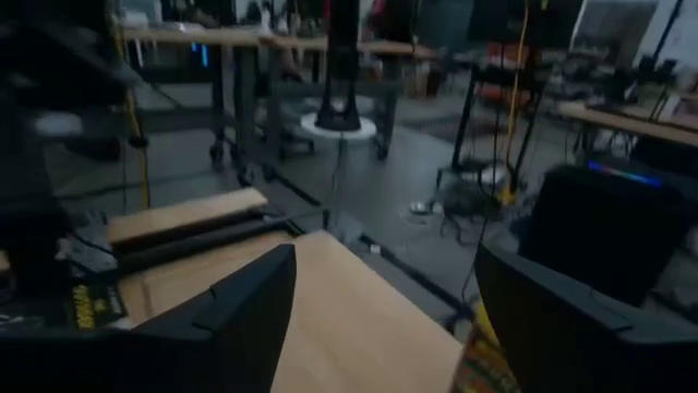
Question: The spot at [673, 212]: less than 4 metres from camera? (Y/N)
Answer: Y

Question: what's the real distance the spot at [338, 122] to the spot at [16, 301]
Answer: 1.47 metres

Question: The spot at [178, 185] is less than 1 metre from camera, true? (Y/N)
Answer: N

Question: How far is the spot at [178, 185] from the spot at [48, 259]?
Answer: 2.13 metres

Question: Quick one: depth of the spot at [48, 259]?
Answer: 0.47 metres

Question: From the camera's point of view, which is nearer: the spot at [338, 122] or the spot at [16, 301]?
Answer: The spot at [16, 301]

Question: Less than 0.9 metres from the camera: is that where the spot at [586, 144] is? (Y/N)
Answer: N

